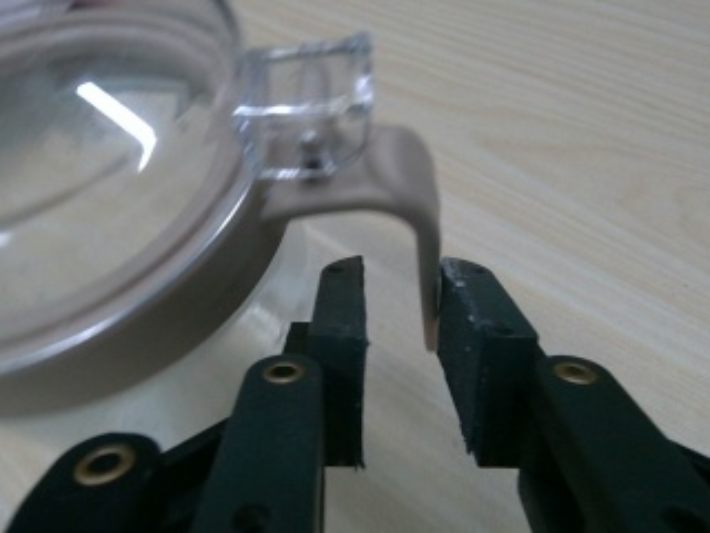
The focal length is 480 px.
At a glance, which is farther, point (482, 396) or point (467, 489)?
point (467, 489)

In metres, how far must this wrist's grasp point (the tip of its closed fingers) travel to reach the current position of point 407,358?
0.05

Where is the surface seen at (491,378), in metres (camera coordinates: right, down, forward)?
(0.021, 0.018, 0.075)

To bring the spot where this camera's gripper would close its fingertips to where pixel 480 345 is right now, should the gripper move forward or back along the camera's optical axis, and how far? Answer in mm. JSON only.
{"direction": "back", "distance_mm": 37}

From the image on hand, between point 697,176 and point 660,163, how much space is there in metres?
0.01

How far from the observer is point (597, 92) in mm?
213

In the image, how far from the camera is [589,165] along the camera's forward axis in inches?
7.50

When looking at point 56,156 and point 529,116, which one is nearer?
point 56,156

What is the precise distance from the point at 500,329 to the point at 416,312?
8.6cm

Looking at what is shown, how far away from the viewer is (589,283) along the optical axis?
0.16m

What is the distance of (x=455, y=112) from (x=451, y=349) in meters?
0.15

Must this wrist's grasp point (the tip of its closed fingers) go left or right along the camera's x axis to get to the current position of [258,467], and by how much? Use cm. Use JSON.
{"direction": "left", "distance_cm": 2.1}

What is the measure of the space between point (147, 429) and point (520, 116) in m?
0.19

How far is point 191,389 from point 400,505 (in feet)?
0.24

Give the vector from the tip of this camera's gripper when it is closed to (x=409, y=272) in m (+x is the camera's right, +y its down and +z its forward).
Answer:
(0.009, -0.004, 0.058)

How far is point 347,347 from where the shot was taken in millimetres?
76

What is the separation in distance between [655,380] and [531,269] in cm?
5.0

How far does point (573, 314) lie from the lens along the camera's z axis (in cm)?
15.7

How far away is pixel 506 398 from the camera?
7.5cm

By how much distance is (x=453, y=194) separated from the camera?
7.38 inches

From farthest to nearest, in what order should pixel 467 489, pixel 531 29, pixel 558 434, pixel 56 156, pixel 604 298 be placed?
pixel 531 29 → pixel 56 156 → pixel 604 298 → pixel 467 489 → pixel 558 434

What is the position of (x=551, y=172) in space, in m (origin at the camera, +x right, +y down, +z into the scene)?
(0.078, -0.037, 0.190)

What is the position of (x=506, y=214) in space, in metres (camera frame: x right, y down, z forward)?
(0.057, -0.020, 0.181)

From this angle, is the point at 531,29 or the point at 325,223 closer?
the point at 325,223

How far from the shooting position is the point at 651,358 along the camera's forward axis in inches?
5.80

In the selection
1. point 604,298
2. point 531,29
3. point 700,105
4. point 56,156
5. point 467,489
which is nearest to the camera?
point 467,489

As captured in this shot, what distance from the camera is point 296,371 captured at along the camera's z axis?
7.2 centimetres
